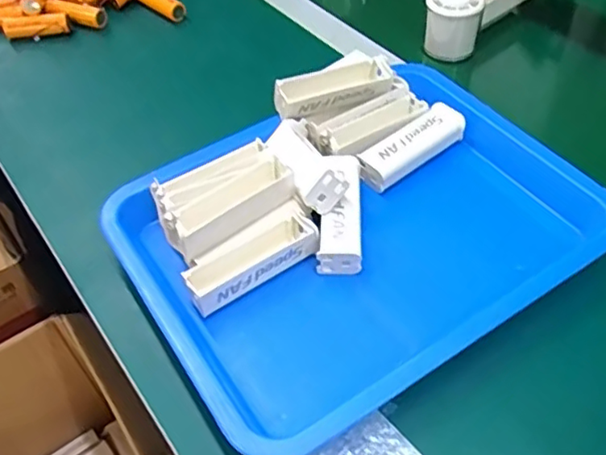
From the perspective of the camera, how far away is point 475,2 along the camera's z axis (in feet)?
2.058

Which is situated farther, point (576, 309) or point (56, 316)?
point (56, 316)

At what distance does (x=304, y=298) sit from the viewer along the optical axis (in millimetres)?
456

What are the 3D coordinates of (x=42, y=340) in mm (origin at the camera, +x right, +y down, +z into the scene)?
(-360, 156, 851)

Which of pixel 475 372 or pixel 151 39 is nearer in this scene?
pixel 475 372

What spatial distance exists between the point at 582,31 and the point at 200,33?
74.7 centimetres

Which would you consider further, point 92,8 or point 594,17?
point 594,17

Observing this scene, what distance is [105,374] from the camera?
2.492ft

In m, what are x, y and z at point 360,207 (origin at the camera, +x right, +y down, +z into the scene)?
(0.046, -0.016, 0.494)

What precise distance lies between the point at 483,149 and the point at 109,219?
0.326 m

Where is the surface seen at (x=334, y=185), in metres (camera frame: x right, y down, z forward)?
(0.024, -0.031, 0.462)

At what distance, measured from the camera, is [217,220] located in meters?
0.439

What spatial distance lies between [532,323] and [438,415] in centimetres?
9.9

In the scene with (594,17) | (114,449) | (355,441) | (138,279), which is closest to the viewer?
(355,441)

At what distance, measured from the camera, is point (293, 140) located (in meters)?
0.527

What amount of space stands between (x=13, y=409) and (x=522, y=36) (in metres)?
1.030

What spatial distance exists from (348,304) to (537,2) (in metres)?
0.821

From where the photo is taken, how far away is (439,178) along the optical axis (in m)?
0.545

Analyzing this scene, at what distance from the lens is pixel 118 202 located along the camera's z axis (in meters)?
0.491

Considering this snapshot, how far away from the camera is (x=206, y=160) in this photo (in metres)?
0.522

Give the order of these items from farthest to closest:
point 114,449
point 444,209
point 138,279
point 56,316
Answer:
point 114,449
point 56,316
point 444,209
point 138,279

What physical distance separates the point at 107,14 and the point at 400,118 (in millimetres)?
396

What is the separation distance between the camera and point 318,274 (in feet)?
1.515
